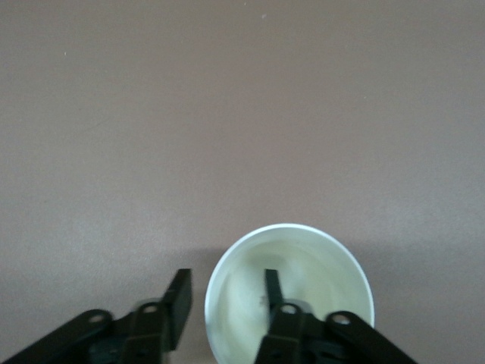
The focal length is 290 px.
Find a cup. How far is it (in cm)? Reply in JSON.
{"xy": [322, 276], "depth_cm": 17.3}
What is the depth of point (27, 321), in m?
0.200
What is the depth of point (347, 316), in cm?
10.9
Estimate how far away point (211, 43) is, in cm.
25.7
